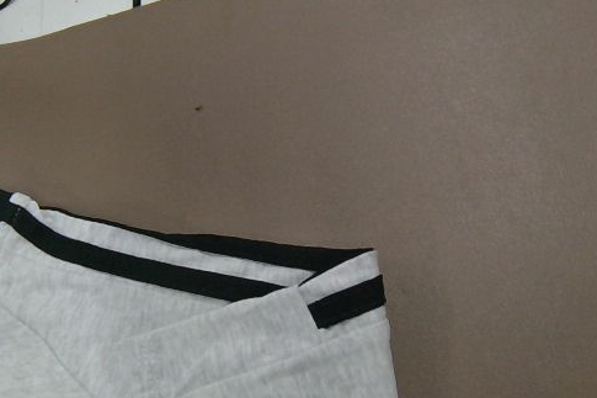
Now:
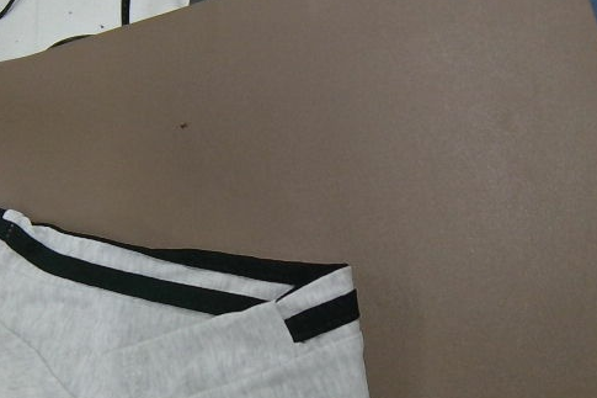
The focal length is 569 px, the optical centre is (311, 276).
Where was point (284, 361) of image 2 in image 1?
[307, 348]
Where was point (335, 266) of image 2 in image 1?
[359, 251]
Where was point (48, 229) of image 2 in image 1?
[57, 213]
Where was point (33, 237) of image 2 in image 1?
[41, 221]
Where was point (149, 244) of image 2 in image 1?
[163, 229]
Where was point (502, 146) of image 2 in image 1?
[532, 129]
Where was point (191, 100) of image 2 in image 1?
[206, 82]
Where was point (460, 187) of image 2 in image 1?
[489, 171]
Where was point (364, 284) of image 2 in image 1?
[389, 270]
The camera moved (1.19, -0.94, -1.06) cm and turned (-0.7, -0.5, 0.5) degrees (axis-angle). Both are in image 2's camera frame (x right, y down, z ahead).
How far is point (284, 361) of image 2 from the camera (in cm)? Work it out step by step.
Match in image 1: (307, 348)
Lens distortion: small
Corrected for the turn = (307, 348) rotated by (0.7, 0.5, -0.5) degrees = (313, 341)
Disparity in x = 313 - 284 = 29 px
Pixels from centre = 313 - 311 = 2 px
Depth = (focal length × move right - pixels from centre × move ahead) / disparity = (569 × 1.19 - 2 × (-1.06)) / 29 = (677.11 - (-2.12)) / 29 = 679.23 / 29 = 23.4 cm
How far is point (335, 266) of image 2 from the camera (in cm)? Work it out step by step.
Match in image 1: (359, 251)
Lens distortion: small
Corrected for the turn = (359, 251) rotated by (0.7, 0.5, -0.5) degrees = (364, 244)
Disparity in x = 364 - 335 = 29 px
Pixels from centre = 364 - 311 = 53 px
Depth = (focal length × move right - pixels from centre × move ahead) / disparity = (569 × 1.19 - 53 × (-1.06)) / 29 = (677.11 - (-56.18)) / 29 = 733.29 / 29 = 25.3 cm
